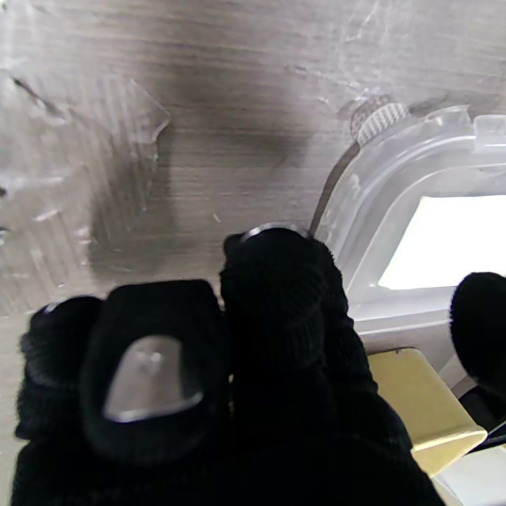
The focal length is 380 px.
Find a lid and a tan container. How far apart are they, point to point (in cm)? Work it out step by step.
Lid: at (495, 194), depth ≈ 16.4 cm
Tan container: at (445, 433), depth ≈ 20.5 cm
Offset in the image plane ≈ 12.2 cm
Depth offset = 20.5 - 16.4 = 4.1 cm
Straight-line distance = √(offset in the image plane² + depth offset²) = √(12.2² + 4.1²) = 12.9 cm
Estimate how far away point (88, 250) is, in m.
0.122
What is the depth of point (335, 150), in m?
0.123
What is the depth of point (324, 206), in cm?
14.0
